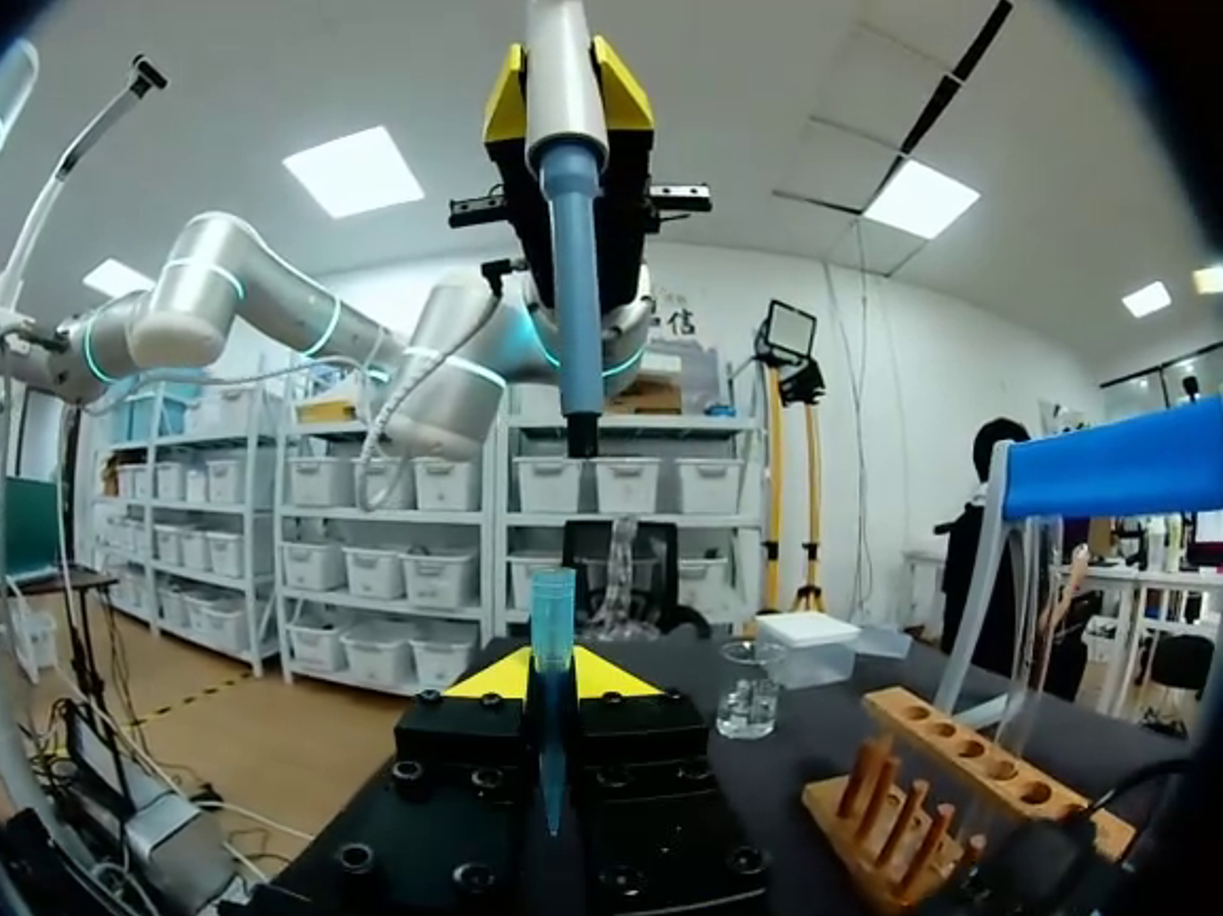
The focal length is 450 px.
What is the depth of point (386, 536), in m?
2.392
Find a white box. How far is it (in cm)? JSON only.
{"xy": [707, 481], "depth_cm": 179.5}
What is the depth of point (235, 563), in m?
2.007
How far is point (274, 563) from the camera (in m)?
2.230
